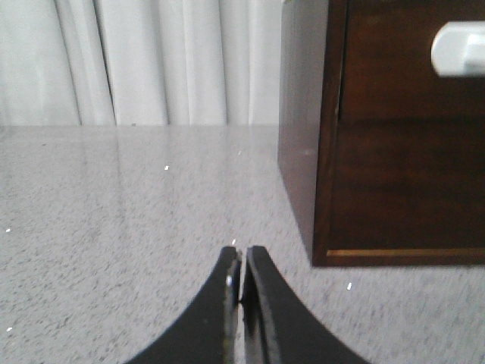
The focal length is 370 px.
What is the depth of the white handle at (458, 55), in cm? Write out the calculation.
Real size ~ 3.3 cm
Opposite edges: (458, 22), (458, 76)
Size in pixels = 76 - 22 = 54 px
Depth = focal length * real size / size in pixels = 370 * 3.3 / 54 = 22.6 cm
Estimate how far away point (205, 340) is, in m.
0.07
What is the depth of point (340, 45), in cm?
24.5
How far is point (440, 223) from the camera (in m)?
0.29
